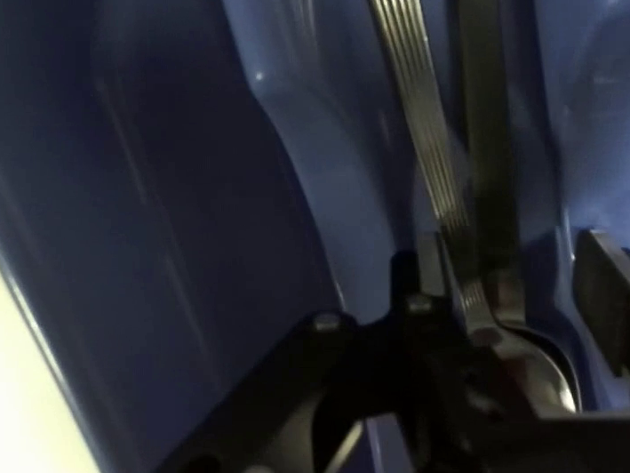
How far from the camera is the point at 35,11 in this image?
138 millimetres

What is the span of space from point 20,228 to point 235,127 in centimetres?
5.7

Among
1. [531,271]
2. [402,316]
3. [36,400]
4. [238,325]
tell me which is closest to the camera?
[402,316]

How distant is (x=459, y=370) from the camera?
0.098m

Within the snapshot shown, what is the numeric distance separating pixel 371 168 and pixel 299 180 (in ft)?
0.065

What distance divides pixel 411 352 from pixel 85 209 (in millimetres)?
92

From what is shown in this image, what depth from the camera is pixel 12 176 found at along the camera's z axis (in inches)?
5.56

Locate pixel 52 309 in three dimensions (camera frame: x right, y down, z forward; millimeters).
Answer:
(-60, 17, 152)

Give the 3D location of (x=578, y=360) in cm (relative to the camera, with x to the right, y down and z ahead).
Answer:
(8.0, 3.8, 17.9)

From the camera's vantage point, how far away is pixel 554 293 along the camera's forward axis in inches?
6.83

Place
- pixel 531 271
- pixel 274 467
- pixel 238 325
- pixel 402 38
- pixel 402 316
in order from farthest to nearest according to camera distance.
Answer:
pixel 238 325 → pixel 531 271 → pixel 402 38 → pixel 402 316 → pixel 274 467

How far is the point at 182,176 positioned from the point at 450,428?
11.5 cm

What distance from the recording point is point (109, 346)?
166mm

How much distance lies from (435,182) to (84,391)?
0.103m

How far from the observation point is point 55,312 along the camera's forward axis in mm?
152

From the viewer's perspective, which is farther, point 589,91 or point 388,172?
point 388,172

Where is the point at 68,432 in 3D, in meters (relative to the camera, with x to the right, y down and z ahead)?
(-0.083, 0.067, 0.225)

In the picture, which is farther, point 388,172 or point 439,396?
point 388,172

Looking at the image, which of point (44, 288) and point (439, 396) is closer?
point (439, 396)

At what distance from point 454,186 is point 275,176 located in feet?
0.164

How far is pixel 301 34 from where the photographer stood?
0.427 ft

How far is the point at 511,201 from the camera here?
0.157m

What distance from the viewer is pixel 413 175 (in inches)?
6.49
